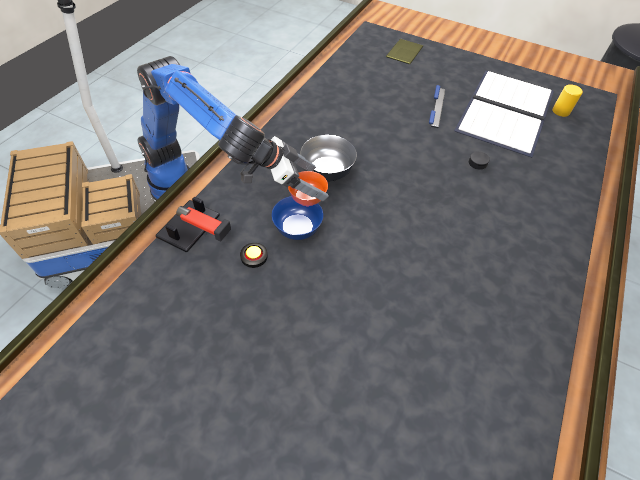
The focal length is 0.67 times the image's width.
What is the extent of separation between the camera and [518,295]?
4.069ft

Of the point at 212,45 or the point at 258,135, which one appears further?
the point at 212,45

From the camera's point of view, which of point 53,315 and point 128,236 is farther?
point 128,236

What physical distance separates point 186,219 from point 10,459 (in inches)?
27.17

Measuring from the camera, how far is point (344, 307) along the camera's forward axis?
3.922ft

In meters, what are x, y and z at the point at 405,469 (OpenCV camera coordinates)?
(0.190, 0.509, 0.959)

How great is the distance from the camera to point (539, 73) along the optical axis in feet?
6.361

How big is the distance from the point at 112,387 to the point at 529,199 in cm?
137.7

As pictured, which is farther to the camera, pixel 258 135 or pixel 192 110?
pixel 192 110

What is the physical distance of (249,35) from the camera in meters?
3.584

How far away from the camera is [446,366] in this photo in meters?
1.105

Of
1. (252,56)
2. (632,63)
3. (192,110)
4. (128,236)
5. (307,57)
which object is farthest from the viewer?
(252,56)

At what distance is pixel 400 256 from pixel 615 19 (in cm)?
312.5

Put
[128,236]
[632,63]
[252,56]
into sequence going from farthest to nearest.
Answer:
1. [252,56]
2. [632,63]
3. [128,236]

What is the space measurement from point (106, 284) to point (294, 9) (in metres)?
3.471

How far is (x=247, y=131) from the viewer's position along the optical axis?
38.89 inches

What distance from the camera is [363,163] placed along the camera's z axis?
5.066ft

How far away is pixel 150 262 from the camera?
125.9cm

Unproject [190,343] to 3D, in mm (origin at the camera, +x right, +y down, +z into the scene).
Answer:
(-334, 267, 1116)

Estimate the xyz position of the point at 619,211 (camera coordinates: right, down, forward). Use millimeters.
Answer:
(983, -94, 1418)

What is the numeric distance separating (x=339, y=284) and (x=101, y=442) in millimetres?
691

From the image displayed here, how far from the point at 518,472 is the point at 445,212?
76.1cm

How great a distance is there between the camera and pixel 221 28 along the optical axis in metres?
3.634
